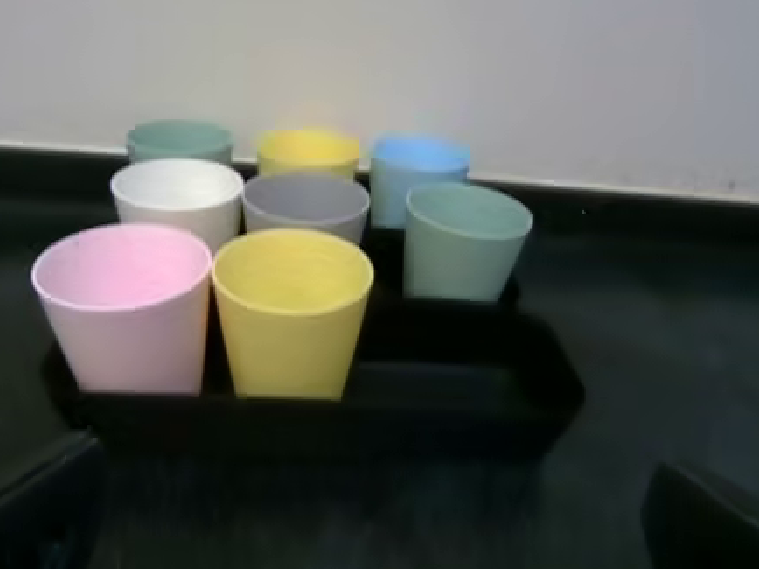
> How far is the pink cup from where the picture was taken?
Along the camera's viewing axis, the pink cup is 22.4 centimeters out.
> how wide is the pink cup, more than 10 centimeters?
No.
